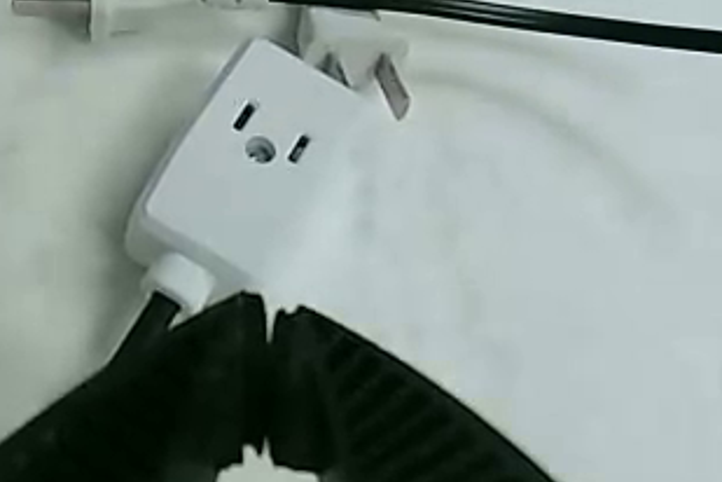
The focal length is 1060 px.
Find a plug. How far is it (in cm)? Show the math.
Pixel: (220, 218)
Opposite edges: (176, 143), (309, 226)
Apparent size = sqrt((309 - 176)^2 + (226 - 143)^2) = 157 px
True size ≈ 3.2 cm
Depth = focal length * true size / apparent size = 1060 * 3.2 / 157 = 21.6 cm
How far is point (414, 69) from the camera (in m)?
0.26
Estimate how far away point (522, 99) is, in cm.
26.5
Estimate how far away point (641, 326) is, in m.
0.24
